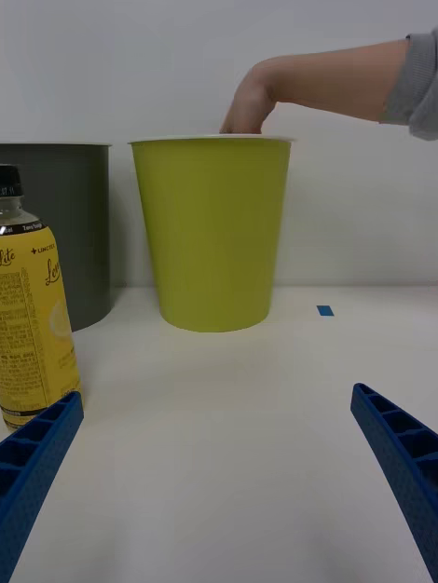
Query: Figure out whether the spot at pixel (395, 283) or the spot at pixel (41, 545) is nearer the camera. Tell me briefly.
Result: That would be the spot at pixel (41, 545).
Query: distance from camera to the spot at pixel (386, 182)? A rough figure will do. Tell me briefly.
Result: Approximately 56 cm.
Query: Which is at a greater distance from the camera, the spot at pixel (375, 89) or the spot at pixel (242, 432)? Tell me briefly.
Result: Probably the spot at pixel (375, 89).
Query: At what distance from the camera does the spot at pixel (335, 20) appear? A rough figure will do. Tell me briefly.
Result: That's 49 cm.
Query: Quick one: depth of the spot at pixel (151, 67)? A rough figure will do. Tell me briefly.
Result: The camera is 51 cm from the spot at pixel (151, 67).
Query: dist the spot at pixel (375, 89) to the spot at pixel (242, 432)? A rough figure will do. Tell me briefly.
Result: Somewhere around 36 cm.
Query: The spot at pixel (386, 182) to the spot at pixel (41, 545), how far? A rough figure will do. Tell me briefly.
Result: Looks like 60 cm.
